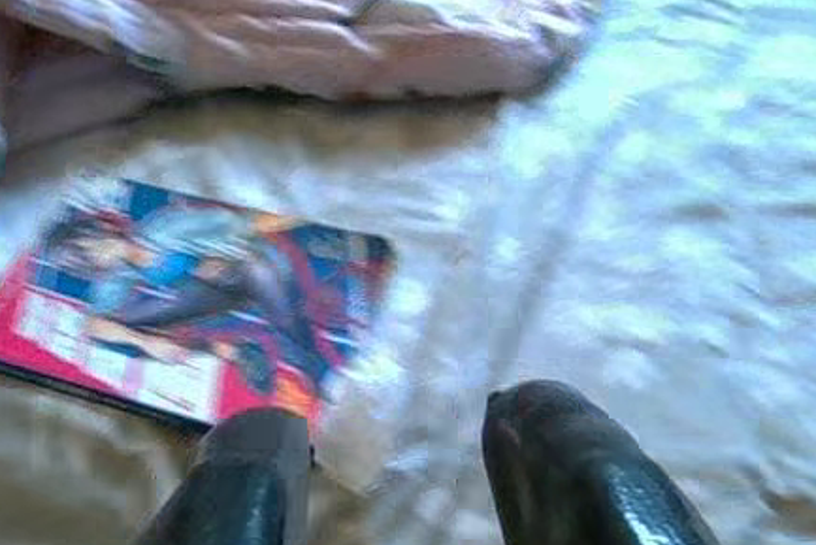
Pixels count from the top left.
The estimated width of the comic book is 207 mm.
